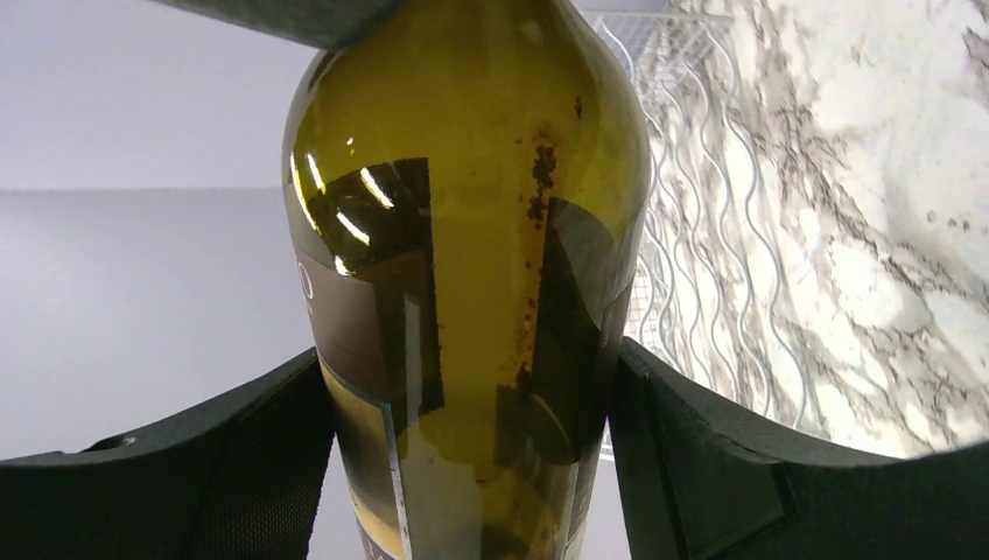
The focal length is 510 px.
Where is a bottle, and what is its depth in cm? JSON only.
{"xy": [464, 160], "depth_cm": 7.5}
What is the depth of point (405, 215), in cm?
7.7
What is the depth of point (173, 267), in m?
0.692
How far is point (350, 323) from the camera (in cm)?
8.9
